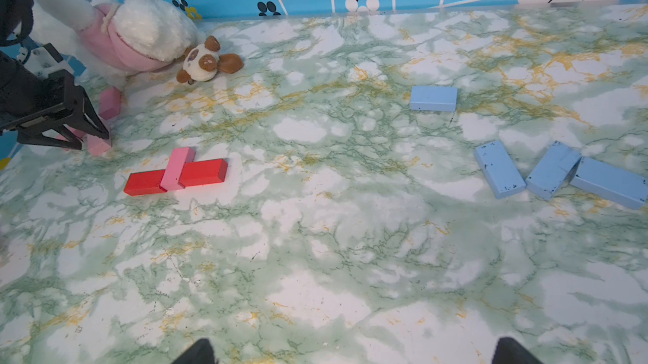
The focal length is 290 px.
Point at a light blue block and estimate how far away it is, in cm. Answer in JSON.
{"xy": [617, 185], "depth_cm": 29.1}
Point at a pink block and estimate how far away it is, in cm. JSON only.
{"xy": [182, 156], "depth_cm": 42.3}
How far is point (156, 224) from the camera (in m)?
0.390
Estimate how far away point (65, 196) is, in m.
0.443
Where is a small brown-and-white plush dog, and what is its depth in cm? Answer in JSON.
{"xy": [202, 62], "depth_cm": 48.6}
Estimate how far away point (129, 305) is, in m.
0.343
